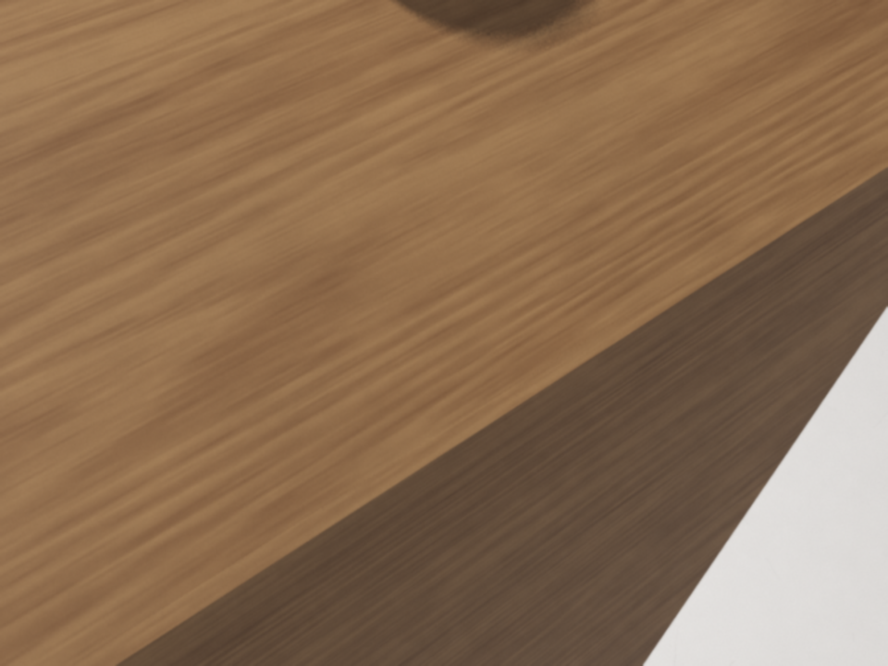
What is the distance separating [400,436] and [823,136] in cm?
15.5

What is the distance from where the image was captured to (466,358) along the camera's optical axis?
0.334m

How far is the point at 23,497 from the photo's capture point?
0.944 ft

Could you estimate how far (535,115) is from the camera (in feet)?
1.275

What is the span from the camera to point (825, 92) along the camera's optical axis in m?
0.423

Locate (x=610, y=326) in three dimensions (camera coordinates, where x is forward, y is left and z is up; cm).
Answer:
(35.0, -3.5, 0.1)

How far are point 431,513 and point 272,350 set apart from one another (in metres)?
0.048

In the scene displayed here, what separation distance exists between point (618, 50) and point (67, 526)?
0.197m

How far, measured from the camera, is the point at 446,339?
0.336m

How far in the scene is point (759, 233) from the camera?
1.250 feet

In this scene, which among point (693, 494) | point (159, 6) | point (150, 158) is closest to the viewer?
point (150, 158)

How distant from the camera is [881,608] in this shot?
7.296 feet

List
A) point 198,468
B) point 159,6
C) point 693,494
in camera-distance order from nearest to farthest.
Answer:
point 198,468 → point 159,6 → point 693,494

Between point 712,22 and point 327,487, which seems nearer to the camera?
point 327,487

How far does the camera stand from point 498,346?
0.338 metres

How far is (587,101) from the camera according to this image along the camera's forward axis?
397 mm

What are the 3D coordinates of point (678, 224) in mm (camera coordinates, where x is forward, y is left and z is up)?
(376, -53, 25)

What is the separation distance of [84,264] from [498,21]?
0.440 feet

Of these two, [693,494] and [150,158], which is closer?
[150,158]

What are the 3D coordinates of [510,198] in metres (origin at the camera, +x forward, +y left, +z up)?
(0.368, -0.015, 0.030)

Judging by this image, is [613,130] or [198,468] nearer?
[198,468]

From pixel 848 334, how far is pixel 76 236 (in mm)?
282

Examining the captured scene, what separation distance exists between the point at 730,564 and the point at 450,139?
1904 millimetres
